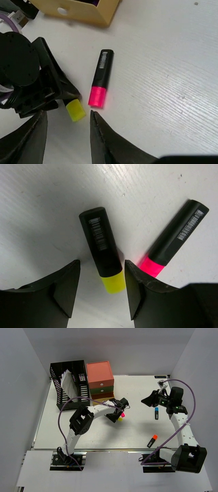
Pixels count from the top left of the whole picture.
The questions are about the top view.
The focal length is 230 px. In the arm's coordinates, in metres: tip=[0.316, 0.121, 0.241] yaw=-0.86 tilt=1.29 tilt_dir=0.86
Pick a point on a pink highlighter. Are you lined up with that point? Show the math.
Pink highlighter: pixel (100, 78)
Where the gripper would land if it went straight down: (144, 151)
Error right in the picture ≈ -0.059 m
Error up in the picture ≈ 0.122 m
Picture right, in the arm's axes = (cos(yaw), sin(yaw)) = (cos(-0.86), sin(-0.86)) = (0.652, -0.758)
Picture up, in the arm's axes = (-sin(yaw), cos(yaw)) = (0.758, 0.652)
Move = error right × picture right + error up × picture up = -0.059 × (0.652, -0.758) + 0.122 × (0.758, 0.652) = (0.054, 0.124) m
Goal = tip + move = (0.316, 0.121) + (0.054, 0.124) = (0.370, 0.245) m
Length of the move = √(0.054² + 0.124²) = 0.135 m
Lined up (within 0.02 m)? 0.135 ≥ 0.02, so no
